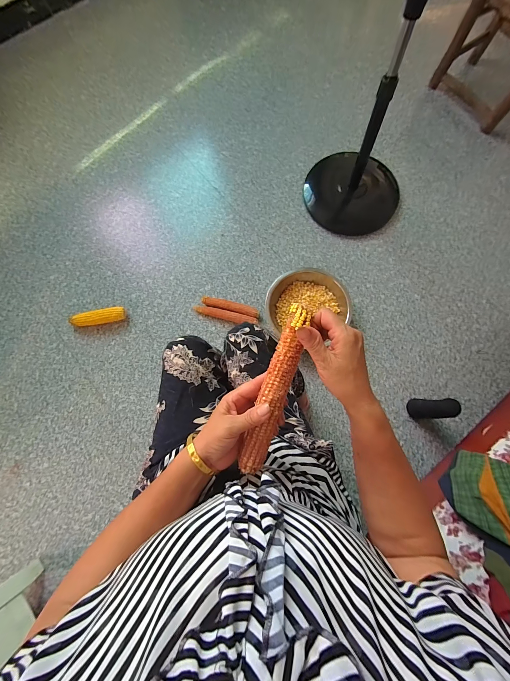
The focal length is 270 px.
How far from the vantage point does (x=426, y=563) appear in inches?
11.18

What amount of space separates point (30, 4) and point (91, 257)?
1.526m

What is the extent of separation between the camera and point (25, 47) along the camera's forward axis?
4.487 feet

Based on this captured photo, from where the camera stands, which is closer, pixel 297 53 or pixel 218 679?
pixel 218 679

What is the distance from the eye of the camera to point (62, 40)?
136.9 cm

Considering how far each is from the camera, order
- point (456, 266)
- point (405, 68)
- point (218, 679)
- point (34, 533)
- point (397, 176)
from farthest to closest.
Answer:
1. point (405, 68)
2. point (397, 176)
3. point (456, 266)
4. point (34, 533)
5. point (218, 679)

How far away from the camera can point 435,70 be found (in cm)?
120.2

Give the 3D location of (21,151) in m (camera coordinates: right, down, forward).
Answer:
(-1.009, -0.818, 1.161)

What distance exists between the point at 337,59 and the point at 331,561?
6.170ft

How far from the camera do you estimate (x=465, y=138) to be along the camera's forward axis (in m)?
1.153

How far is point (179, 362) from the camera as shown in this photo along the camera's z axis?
0.537m

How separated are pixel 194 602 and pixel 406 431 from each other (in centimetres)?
88.0

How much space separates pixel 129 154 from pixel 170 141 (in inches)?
7.17

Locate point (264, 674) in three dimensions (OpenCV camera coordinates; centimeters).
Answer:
(0.5, 18.7, 15.1)

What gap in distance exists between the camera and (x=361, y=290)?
0.988 metres

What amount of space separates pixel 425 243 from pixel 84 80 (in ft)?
5.714

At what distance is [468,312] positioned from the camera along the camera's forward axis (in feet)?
3.158

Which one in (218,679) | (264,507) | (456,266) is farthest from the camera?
(456,266)

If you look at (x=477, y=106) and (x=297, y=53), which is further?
(x=297, y=53)

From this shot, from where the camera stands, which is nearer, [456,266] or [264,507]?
[264,507]

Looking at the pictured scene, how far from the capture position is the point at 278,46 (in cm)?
129.8

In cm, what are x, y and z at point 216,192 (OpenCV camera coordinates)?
(-15.8, -60.8, 110.8)

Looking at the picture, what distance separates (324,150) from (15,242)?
1304mm
